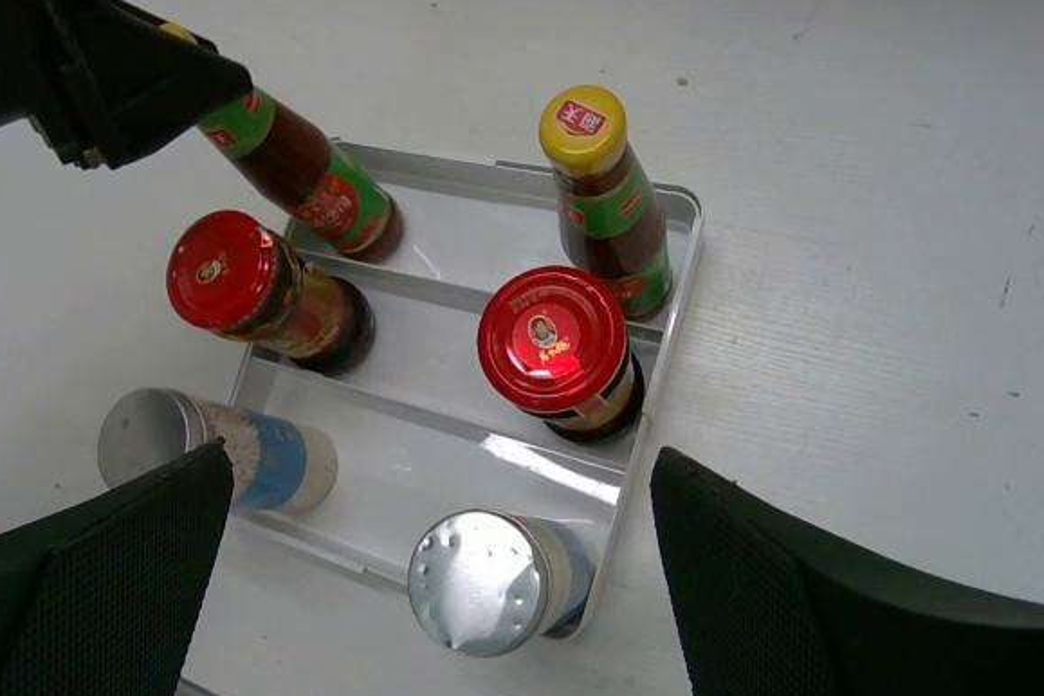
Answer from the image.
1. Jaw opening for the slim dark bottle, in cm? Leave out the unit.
4.9
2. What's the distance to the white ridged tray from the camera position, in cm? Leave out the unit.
39.3
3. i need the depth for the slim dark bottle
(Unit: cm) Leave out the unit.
40.1
